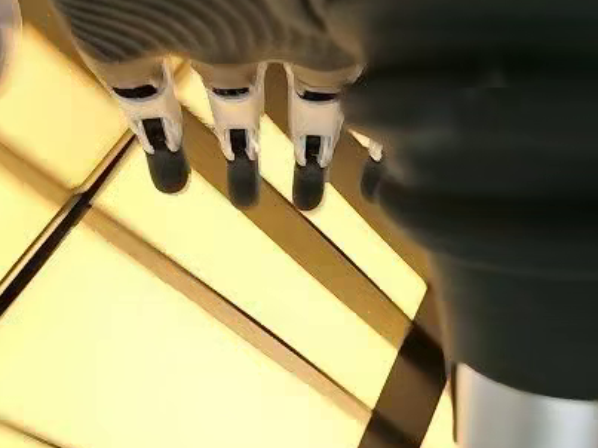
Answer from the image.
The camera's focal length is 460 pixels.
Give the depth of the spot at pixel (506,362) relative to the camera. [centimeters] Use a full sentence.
The spot at pixel (506,362) has a depth from the camera of 7.5 centimeters.
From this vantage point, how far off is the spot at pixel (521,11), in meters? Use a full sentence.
In camera coordinates, the spot at pixel (521,11) has a depth of 0.049 meters.
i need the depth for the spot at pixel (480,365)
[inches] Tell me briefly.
The spot at pixel (480,365) sits 3.2 inches from the camera.
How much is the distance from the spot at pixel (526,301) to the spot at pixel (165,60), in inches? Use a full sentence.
In the real scene, the spot at pixel (526,301) and the spot at pixel (165,60) are separated by 3.9 inches, point to point.
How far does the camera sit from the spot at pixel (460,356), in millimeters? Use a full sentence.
In camera coordinates, the spot at pixel (460,356) has a depth of 84 millimeters.
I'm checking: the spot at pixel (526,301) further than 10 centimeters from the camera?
no
